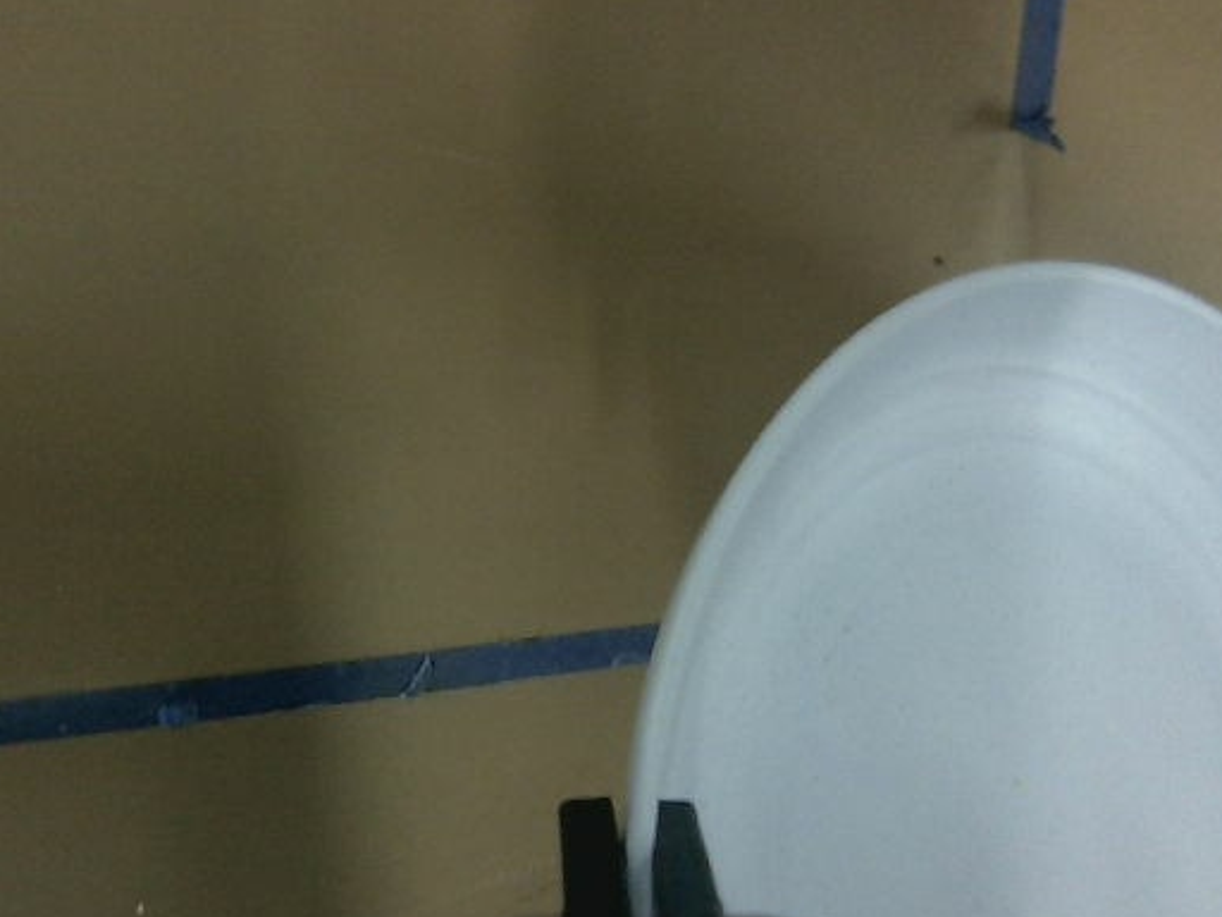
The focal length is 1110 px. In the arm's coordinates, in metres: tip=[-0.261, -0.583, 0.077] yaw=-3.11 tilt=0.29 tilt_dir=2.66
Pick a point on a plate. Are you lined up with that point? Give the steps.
Plate: pixel (970, 698)
Where the gripper would land: (492, 634)
Offset right in the picture ≈ 0.075 m
Offset up in the picture ≈ 0.005 m (as if seen from straight overhead; perspective puts the point's pixel below the landing spot)
Picture right, in the arm's axes = (cos(yaw), sin(yaw)) = (cos(-3.11), sin(-3.11)) = (-1.000, -0.032)
Picture up, in the arm's axes = (-sin(yaw), cos(yaw)) = (0.032, -1.000)
Move = offset right × picture right + offset up × picture up = 0.075 × (-1.000, -0.032) + 0.005 × (0.032, -1.000) = (-0.075, -0.007) m
Target = tip + move = (-0.261, -0.583) + (-0.075, -0.007) = (-0.336, -0.590) m
Distance to move = √((-0.075)² + (-0.007)²) = 0.075 m
Lined up (within 0.02 m)? 0.075 ≥ 0.02, so no
